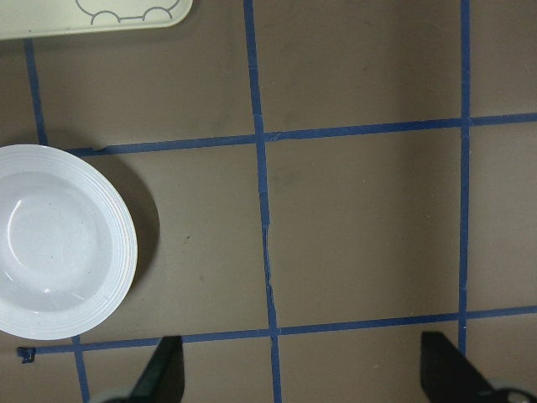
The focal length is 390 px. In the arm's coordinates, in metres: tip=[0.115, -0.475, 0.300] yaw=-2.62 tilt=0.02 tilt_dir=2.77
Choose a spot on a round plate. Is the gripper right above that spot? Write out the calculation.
Round plate: at (68, 243)
Where the gripper would land: (278, 222)
Gap right in the image ≈ -0.247 m
Gap up in the image ≈ -0.021 m
Image right, in the arm's axes = (cos(yaw), sin(yaw)) = (cos(-2.62), sin(-2.62)) = (-0.867, -0.498)
Image up, in the arm's axes = (-sin(yaw), cos(yaw)) = (0.498, -0.867)
Move = gap right * image right + gap up * image up = -0.247 * (-0.867, -0.498) + (-0.021) * (0.498, -0.867) = (0.204, 0.141) m
Goal = tip + move = (0.115, -0.475) + (0.204, 0.141) = (0.319, -0.334) m
Length of the move = sqrt(0.204^2 + 0.141^2) = 0.248 m
Lined up (within 0.02 m)? 0.248 >= 0.02, so no
